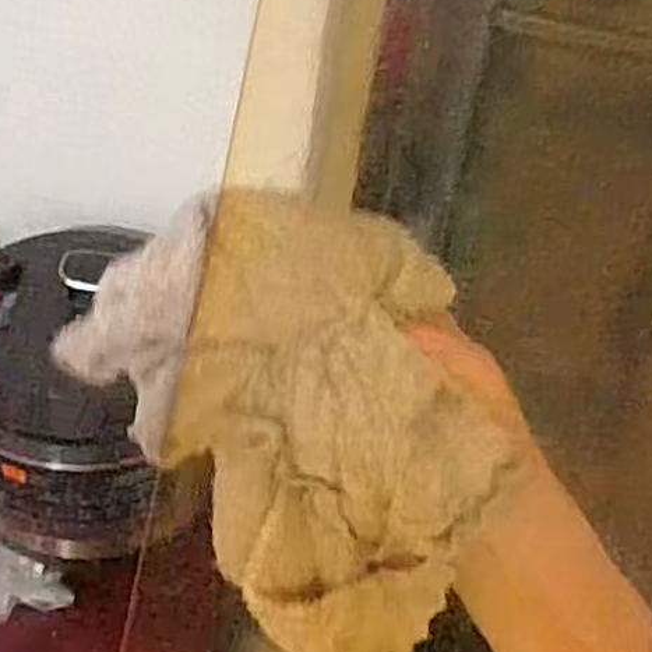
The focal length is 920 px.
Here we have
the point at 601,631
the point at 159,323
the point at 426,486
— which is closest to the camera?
the point at 159,323

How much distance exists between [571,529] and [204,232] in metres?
0.194

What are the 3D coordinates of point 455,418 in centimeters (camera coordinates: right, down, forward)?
(4.6, 3.3, 32.8)

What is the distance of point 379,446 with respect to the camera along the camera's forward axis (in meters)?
0.321

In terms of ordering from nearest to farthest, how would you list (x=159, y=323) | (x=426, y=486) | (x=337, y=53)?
(x=159, y=323)
(x=426, y=486)
(x=337, y=53)

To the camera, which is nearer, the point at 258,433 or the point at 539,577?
the point at 258,433

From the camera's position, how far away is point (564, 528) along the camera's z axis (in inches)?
14.78

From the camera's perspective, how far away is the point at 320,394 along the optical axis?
31.9 centimetres

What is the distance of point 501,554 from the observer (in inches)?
15.08

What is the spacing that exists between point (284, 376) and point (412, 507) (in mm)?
66

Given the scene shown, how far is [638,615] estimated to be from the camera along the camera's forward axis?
1.162 feet

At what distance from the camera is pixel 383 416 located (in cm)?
32.0

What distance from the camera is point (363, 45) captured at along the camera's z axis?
3.055 ft

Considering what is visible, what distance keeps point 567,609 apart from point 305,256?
0.593 feet

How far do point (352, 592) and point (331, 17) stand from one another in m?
0.707

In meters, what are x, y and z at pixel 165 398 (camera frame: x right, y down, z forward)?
(-0.053, 0.024, 0.301)

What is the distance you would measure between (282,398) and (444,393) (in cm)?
5.7

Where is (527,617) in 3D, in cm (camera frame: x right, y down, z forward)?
(8.1, 11.8, 37.5)

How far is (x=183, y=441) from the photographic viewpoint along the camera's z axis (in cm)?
30.8

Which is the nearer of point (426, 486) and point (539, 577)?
point (426, 486)

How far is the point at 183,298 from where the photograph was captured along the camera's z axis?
296 millimetres

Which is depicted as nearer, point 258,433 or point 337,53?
point 258,433

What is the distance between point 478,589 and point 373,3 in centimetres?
68.2
